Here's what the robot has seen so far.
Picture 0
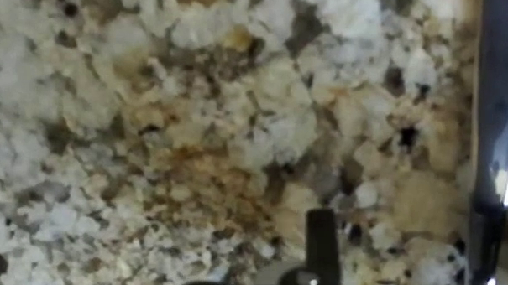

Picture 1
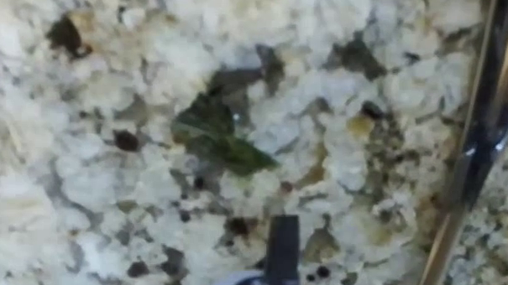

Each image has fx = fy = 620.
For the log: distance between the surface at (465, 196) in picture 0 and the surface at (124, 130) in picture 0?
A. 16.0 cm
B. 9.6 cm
B
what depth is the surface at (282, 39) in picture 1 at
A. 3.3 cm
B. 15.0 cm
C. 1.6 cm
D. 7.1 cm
B
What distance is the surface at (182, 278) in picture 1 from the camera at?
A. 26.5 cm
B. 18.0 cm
B
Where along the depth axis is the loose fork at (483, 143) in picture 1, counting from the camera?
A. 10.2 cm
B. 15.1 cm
B
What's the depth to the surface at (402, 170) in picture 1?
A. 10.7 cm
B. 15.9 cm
B
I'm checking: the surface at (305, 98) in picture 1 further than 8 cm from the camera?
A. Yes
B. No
A
